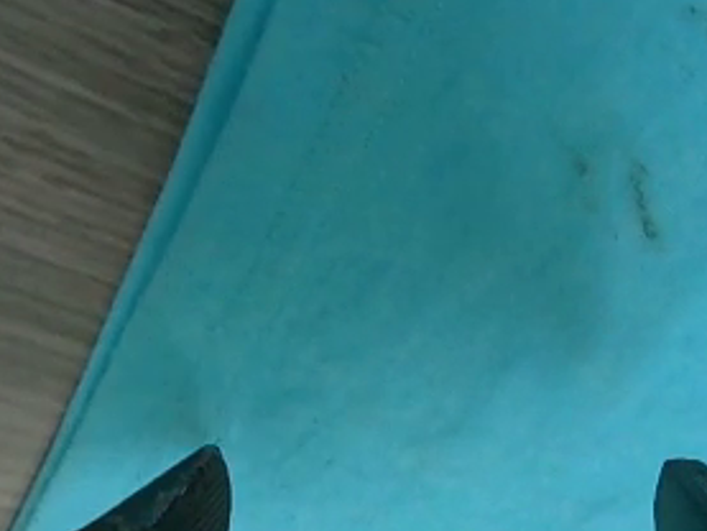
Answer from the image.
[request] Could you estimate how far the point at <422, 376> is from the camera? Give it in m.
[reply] It's roughly 0.166 m from the lens.
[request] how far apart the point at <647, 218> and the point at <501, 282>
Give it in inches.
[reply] approx 1.0 in
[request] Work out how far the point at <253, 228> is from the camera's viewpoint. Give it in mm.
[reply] Somewhere near 148 mm.
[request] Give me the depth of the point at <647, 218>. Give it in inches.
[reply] It's roughly 6.3 in from the lens.
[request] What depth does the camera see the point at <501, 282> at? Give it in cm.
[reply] Its depth is about 16.0 cm.
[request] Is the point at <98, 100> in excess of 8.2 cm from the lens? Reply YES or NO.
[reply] YES
